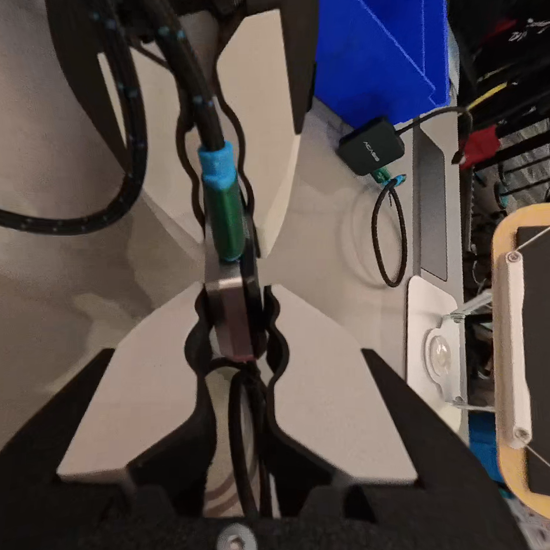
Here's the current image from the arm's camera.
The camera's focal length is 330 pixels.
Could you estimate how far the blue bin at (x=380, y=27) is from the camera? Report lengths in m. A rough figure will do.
0.35 meters
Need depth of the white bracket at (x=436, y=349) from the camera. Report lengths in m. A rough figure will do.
0.53 meters
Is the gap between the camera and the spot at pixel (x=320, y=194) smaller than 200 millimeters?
No
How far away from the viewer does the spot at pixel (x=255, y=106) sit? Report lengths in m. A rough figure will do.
0.14 meters
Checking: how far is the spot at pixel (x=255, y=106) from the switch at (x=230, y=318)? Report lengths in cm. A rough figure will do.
9 centimeters
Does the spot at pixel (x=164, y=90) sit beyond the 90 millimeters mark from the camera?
Yes
